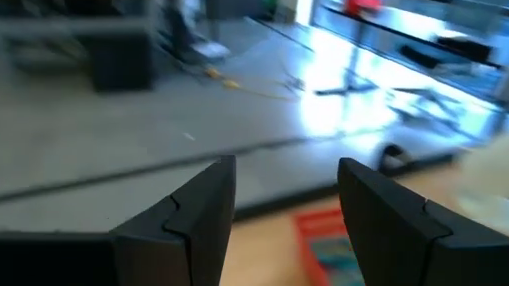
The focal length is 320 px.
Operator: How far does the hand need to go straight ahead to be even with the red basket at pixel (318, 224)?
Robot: Approx. 26.9 cm.
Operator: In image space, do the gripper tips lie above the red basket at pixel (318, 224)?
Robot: Yes.
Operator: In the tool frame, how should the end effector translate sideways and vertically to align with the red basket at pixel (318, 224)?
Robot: Aligning the claw with the red basket at pixel (318, 224) in the end effector's frame takes 7.5 cm right and 23.8 cm down.
